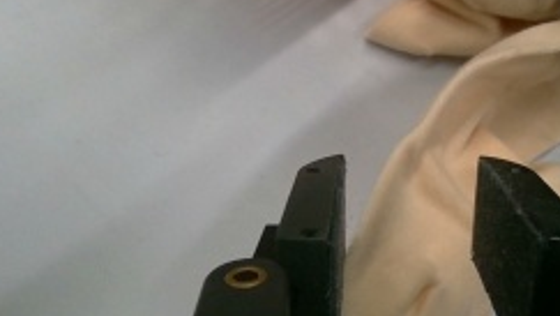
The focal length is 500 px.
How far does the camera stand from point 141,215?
0.522 feet

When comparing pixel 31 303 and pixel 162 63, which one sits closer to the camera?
pixel 31 303

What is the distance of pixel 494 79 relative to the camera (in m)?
0.16

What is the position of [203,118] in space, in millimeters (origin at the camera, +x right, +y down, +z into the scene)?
(-25, -13, 178)

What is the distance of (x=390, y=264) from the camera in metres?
0.13

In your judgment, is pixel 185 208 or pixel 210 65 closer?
pixel 185 208

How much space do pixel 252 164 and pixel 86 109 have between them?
0.182 feet

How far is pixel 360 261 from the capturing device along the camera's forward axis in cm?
13.2

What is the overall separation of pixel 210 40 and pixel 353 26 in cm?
5.8

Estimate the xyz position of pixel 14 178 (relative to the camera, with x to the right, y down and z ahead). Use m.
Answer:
(-0.076, 0.007, 0.160)

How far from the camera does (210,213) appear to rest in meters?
0.16

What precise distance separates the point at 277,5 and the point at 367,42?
0.128 ft

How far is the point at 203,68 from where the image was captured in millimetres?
188

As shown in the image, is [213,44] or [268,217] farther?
[213,44]

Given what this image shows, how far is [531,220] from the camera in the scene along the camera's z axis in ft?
0.24

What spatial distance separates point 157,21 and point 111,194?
70mm

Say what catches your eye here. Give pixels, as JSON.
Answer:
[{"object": "cloth", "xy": [450, 296]}]

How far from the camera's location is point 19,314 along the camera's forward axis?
0.14 m
